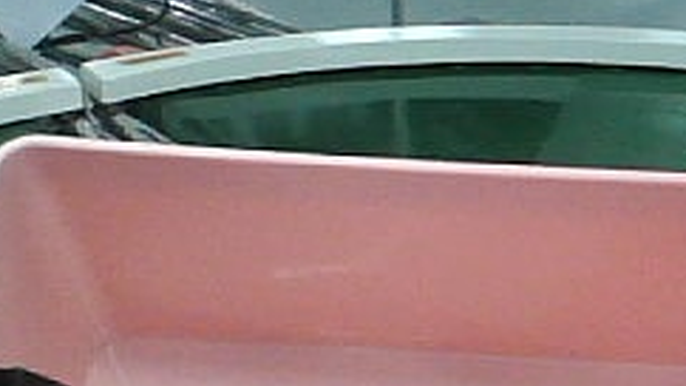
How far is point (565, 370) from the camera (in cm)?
50.9
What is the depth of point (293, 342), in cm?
51.1
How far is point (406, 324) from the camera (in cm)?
50.1
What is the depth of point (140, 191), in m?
0.450
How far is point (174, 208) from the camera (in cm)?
45.5
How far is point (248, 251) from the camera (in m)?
0.472
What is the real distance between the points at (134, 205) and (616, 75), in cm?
136.9
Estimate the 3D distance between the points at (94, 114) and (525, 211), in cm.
131.0
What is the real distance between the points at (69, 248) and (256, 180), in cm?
7.8
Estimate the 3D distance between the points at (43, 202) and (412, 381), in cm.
14.1
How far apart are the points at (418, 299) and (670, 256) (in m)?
0.091
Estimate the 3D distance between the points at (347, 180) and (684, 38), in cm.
136.7
